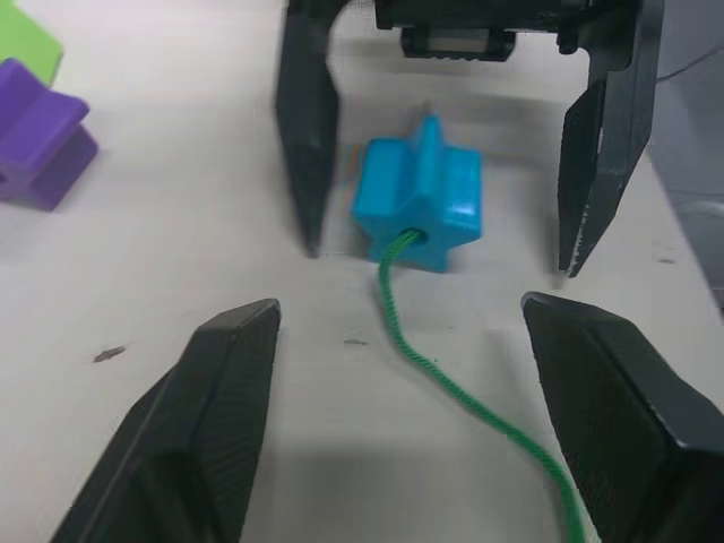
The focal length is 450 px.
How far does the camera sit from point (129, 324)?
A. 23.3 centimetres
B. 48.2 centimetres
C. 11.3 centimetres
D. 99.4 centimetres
C
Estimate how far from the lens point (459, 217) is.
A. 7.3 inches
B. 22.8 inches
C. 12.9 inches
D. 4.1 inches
D
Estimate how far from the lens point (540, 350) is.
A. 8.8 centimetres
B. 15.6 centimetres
A
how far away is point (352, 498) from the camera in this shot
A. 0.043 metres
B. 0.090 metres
B
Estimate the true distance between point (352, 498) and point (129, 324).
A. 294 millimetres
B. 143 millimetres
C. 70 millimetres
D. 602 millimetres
C
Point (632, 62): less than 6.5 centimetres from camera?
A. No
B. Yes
A
